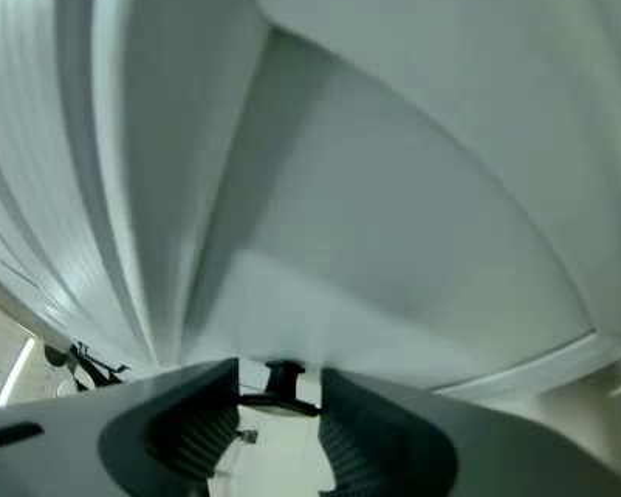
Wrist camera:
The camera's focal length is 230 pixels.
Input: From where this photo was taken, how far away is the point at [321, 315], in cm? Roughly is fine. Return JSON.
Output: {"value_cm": 6}
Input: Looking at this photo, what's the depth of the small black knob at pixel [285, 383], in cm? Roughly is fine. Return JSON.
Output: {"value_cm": 10}
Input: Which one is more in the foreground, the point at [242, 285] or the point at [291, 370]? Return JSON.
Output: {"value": "point at [242, 285]"}
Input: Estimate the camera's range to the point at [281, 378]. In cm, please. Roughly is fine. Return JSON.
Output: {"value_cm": 11}
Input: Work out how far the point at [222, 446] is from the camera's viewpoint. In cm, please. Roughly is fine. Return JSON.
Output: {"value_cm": 7}
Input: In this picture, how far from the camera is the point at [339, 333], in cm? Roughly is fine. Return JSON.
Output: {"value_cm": 7}
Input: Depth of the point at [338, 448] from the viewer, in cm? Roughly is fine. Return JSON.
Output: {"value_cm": 8}
